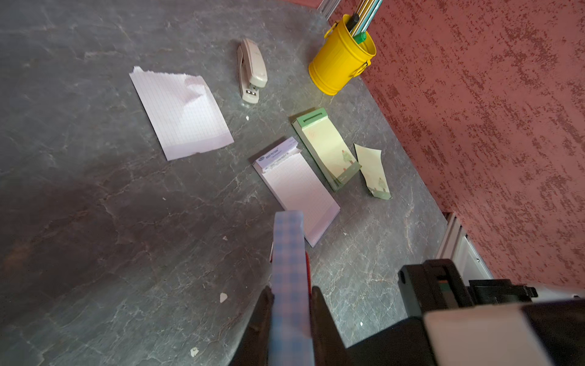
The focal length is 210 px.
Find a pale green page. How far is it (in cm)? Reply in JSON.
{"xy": [368, 155], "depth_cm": 48.5}
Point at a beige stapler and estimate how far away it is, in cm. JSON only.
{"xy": [253, 75], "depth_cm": 31.2}
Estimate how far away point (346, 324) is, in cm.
29.7
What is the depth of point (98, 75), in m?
0.239
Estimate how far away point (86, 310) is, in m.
0.171
